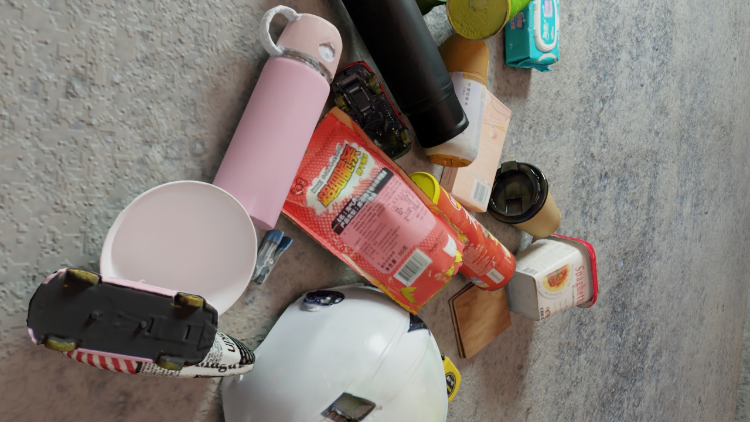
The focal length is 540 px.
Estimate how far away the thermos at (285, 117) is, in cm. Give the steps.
Opposite edges: (317, 16), (255, 226)
True span parallel to the image plane ≈ 20.0 cm
Span in pixels = sqrt((317 - 255)^2 + (226 - 16)^2) = 219 px
Distance from the camera = focal length * true span / span in pixels = 540 * 20.0 / 219 = 49.3 cm
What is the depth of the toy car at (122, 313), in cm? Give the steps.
Opposite edges: (30, 301), (215, 338)
True span parallel to the image plane ≈ 13.1 cm
Span in pixels = sqrt((215 - 30)^2 + (338 - 301)^2) = 189 px
Distance from the camera = focal length * true span / span in pixels = 540 * 13.1 / 189 = 37.4 cm
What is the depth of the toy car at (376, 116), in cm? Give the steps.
Opposite edges: (342, 67), (398, 157)
True span parallel to the image plane ≈ 11.6 cm
Span in pixels = sqrt((398 - 342)^2 + (157 - 67)^2) = 106 px
Distance from the camera = focal length * true span / span in pixels = 540 * 11.6 / 106 = 59.1 cm
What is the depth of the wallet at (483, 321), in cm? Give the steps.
Opposite edges: (469, 283), (483, 348)
True span parallel to the image plane ≈ 9.8 cm
Span in pixels = sqrt((483 - 469)^2 + (348 - 283)^2) = 66 px
Distance from the camera = focal length * true span / span in pixels = 540 * 9.8 / 66 = 80.2 cm
